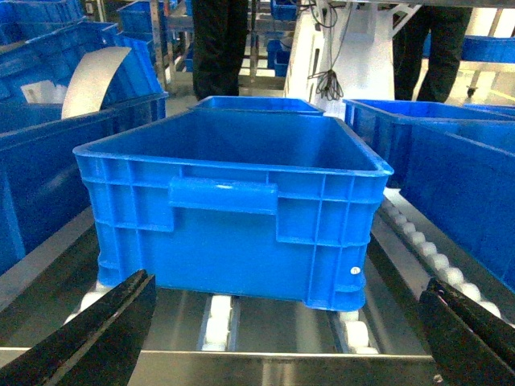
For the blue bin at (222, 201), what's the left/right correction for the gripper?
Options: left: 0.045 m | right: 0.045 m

left: 0.045 m

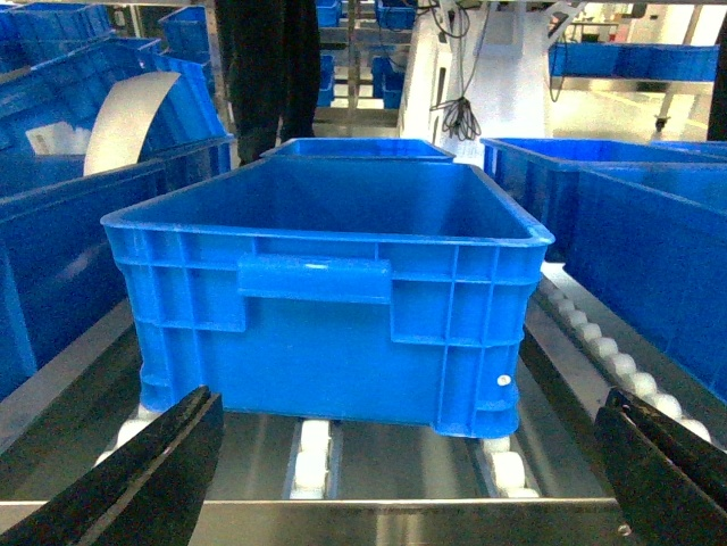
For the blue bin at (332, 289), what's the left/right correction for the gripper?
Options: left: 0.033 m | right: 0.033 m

left: 0.033 m

